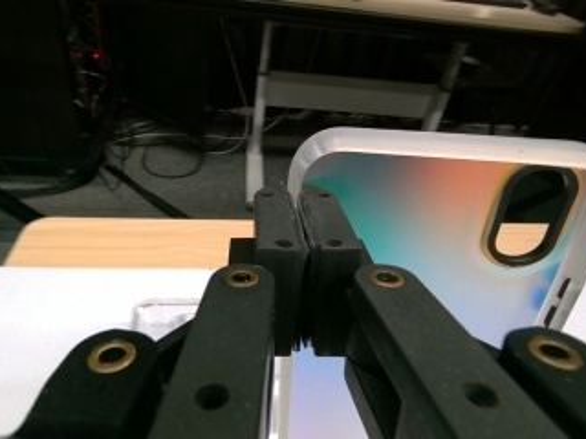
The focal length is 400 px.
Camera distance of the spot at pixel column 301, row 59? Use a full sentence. Looking through the camera, the spot at pixel column 301, row 59 is about 67 in away.
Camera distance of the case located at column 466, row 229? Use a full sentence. Looking through the camera, the case located at column 466, row 229 is about 6 in away.
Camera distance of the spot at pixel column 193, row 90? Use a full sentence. Looking through the camera, the spot at pixel column 193, row 90 is about 60 in away.
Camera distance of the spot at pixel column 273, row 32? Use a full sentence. Looking through the camera, the spot at pixel column 273, row 32 is about 55 in away.
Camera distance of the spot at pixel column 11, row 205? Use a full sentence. Looking through the camera, the spot at pixel column 11, row 205 is about 44 in away.
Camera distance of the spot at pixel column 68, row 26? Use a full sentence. Looking through the camera, the spot at pixel column 68, row 26 is about 55 in away.
